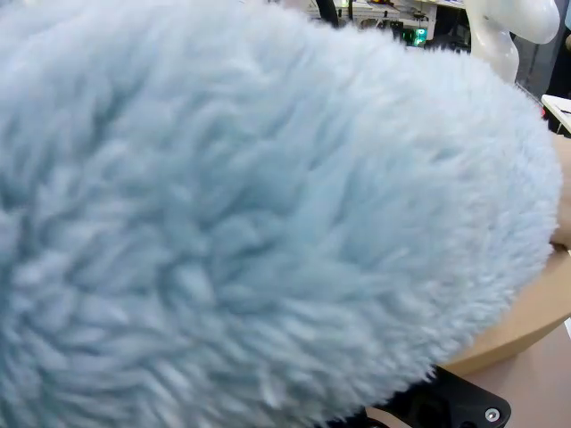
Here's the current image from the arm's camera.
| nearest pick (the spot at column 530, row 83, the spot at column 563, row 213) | The spot at column 563, row 213 |
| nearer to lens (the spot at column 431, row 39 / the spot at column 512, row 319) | The spot at column 512, row 319 |
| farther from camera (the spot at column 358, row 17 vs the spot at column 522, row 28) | The spot at column 358, row 17 |
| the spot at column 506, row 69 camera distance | 49.0 cm |
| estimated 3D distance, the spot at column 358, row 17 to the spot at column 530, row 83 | 225.3 cm |
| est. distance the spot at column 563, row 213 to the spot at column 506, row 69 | 47.0 cm |
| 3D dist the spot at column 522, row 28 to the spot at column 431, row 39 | 169.1 cm |
